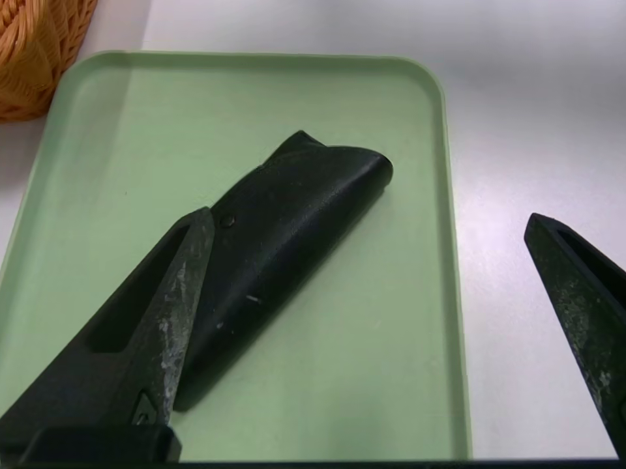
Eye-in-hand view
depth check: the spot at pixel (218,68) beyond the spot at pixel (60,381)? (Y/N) Y
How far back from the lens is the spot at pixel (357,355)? Approx. 9.5 inches
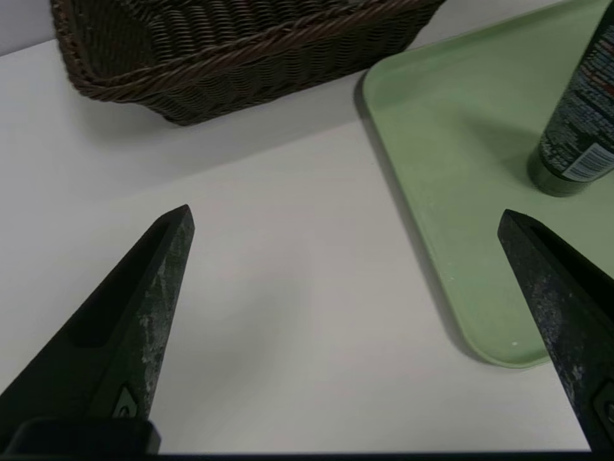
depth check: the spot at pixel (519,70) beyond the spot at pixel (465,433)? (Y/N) Y
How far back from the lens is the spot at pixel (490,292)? Approx. 11.5 inches
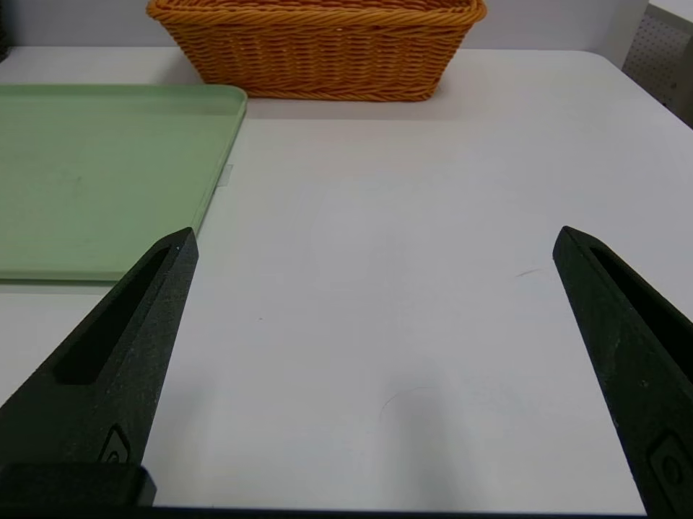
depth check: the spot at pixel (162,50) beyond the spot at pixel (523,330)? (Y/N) Y
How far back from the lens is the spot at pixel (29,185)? Approx. 12.9 inches
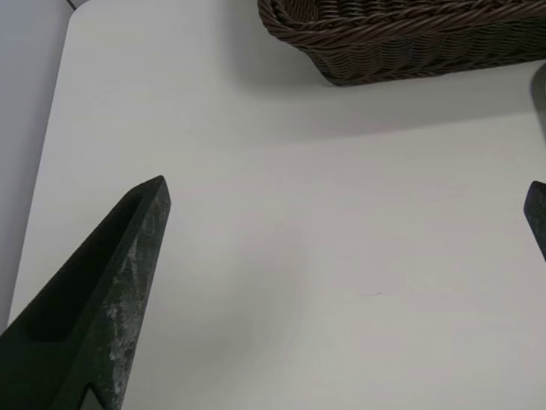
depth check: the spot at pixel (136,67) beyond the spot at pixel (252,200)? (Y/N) Y
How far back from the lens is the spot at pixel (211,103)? Approx. 16.9 inches
